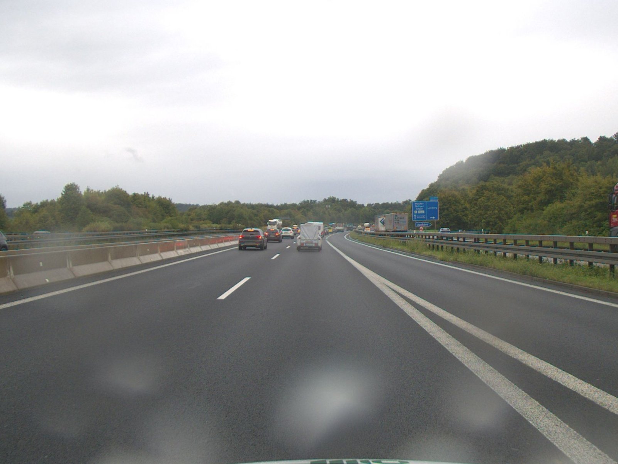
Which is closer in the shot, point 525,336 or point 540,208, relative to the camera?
point 525,336

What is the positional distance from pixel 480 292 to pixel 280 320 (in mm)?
6738

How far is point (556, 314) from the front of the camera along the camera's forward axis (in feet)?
38.1

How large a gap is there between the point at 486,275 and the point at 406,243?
30248 millimetres

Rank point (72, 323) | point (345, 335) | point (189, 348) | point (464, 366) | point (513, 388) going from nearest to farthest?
1. point (513, 388)
2. point (464, 366)
3. point (189, 348)
4. point (345, 335)
5. point (72, 323)

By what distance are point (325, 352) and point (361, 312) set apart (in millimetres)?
3789

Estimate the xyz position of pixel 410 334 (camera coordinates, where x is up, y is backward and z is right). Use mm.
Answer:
(-1428, -9127, 1482)

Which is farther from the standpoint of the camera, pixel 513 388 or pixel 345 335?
pixel 345 335

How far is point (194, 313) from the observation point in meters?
11.4

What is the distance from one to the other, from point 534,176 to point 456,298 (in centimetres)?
6700

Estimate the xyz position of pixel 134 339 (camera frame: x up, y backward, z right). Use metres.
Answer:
(-1.40, -8.59, -2.38)

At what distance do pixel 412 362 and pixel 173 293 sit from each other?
28.5 feet

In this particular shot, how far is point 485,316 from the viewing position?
438 inches

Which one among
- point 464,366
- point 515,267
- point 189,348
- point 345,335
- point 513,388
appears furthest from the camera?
point 515,267

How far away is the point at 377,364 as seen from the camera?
7086 millimetres

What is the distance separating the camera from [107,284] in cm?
1711

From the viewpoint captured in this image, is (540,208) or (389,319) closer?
(389,319)

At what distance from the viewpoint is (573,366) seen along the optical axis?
7.09 metres

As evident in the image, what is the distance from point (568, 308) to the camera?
40.0 ft

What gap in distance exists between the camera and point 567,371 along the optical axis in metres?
6.86

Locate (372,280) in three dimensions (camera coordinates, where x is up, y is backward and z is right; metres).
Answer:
(-1.41, -18.80, 1.91)

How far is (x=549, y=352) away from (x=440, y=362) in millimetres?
1586

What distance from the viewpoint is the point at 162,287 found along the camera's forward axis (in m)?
16.5
